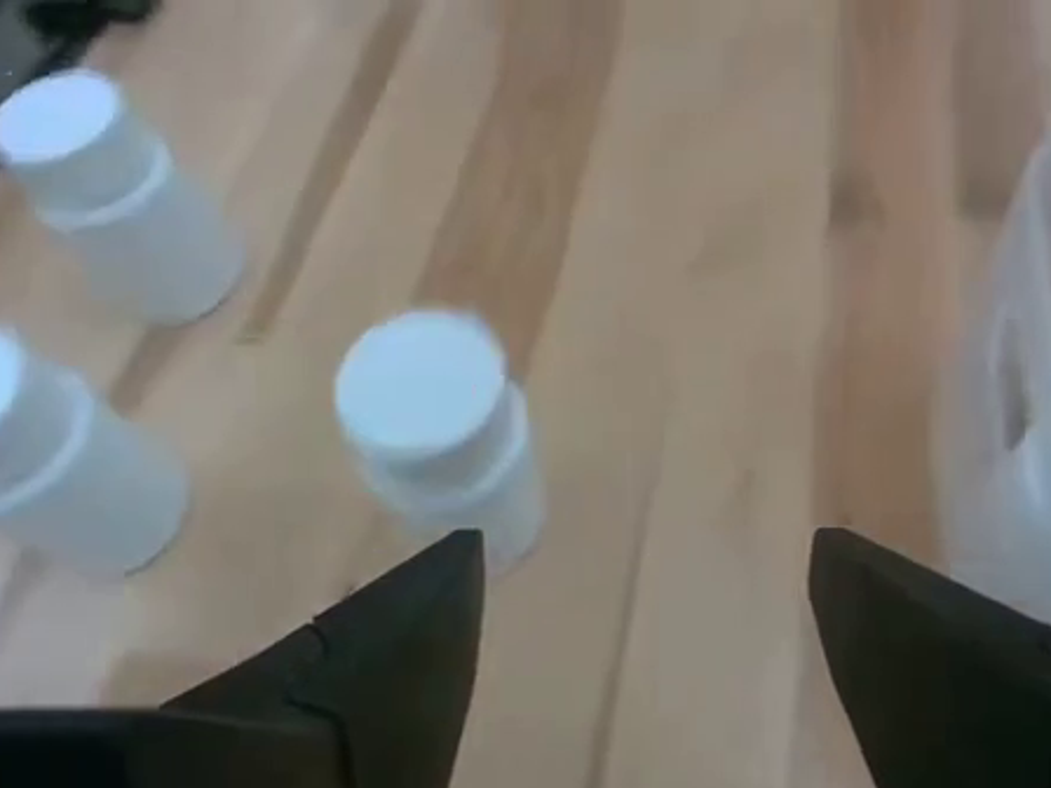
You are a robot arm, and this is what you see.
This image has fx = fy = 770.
Of the two, the cap at x=76, y=148 and the bottle at x=430, y=406, the farther is the cap.
The real-world width of the cap at x=76, y=148 is close to 4cm.
The bottle at x=430, y=406 and the cap at x=76, y=148 are 13cm apart.
